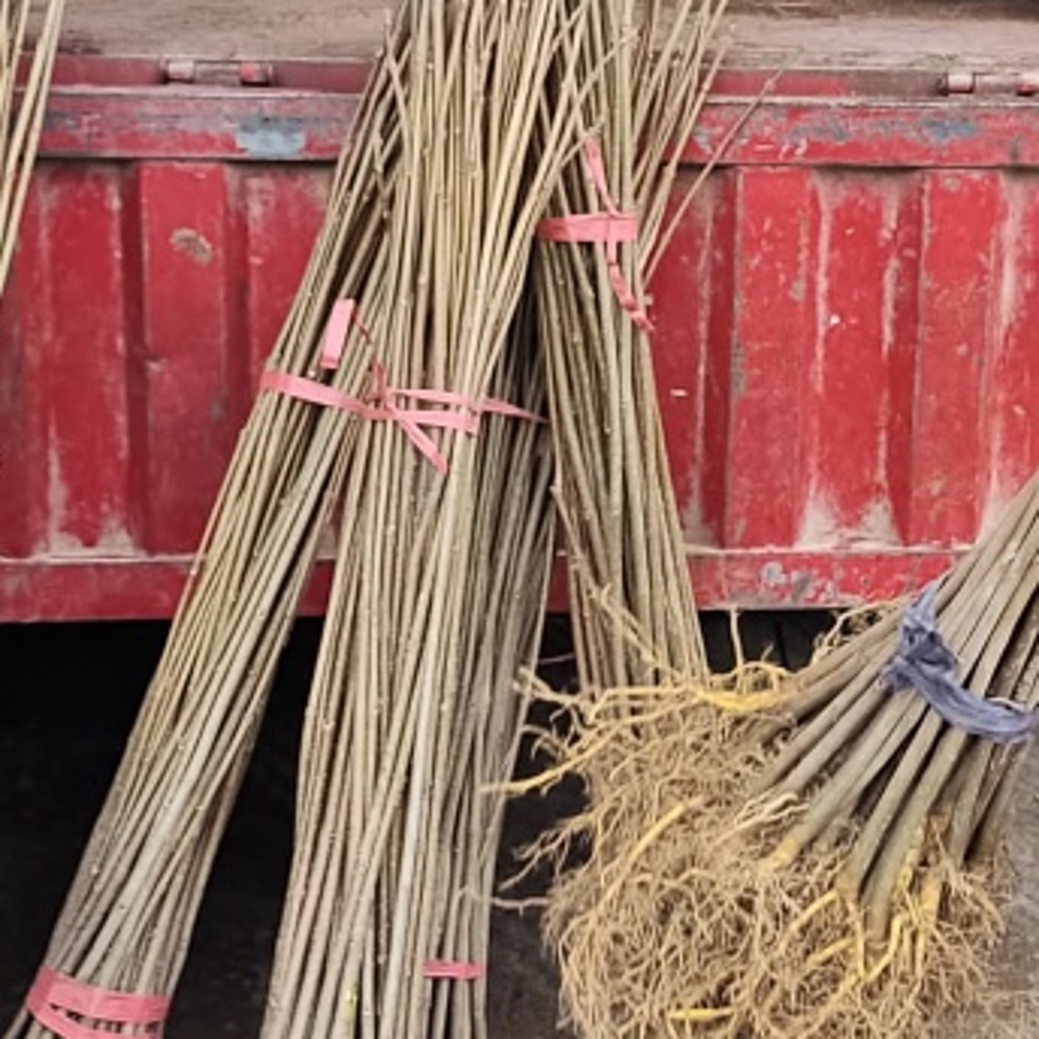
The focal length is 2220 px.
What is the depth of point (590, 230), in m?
1.94
